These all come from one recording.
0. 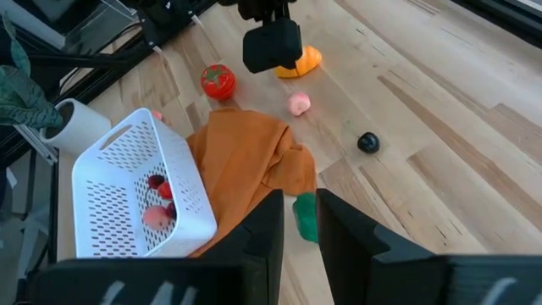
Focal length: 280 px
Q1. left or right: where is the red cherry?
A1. left

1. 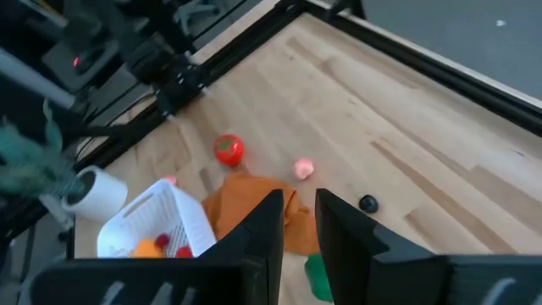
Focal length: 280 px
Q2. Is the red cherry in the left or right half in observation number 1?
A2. left

